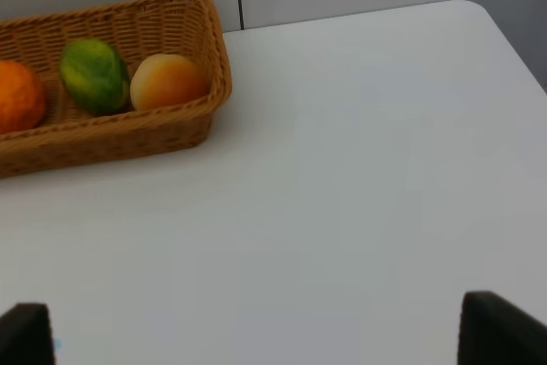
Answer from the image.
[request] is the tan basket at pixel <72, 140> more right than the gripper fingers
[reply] nope
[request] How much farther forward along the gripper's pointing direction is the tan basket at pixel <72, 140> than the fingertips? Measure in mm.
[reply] 372
